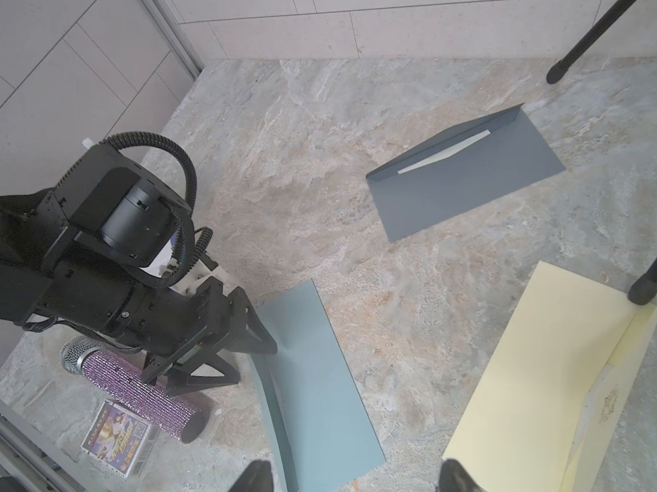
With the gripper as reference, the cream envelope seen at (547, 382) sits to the right.
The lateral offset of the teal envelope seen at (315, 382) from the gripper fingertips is 4.5 cm to the left.
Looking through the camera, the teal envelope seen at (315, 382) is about 36.9 cm away.
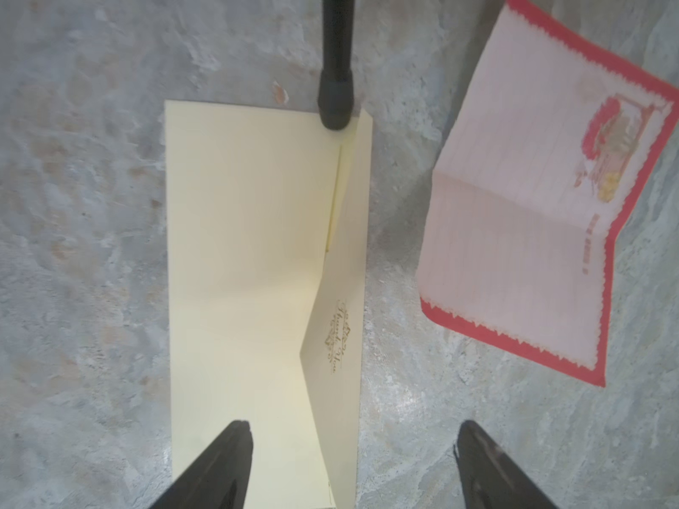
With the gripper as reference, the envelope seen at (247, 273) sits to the left.
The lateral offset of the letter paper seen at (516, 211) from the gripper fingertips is 10.1 cm to the right.
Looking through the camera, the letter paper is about 17.6 cm away.
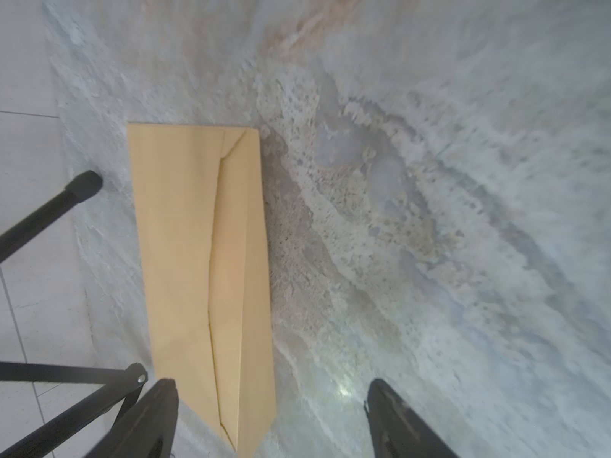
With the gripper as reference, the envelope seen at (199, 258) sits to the left.
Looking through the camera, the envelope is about 16.8 cm away.
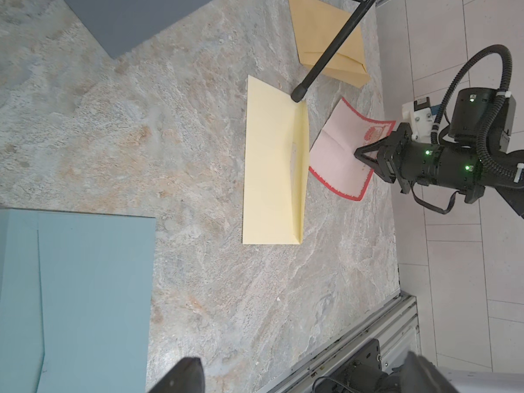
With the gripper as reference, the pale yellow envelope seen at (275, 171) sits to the left.
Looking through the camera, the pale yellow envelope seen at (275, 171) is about 42.8 cm away.
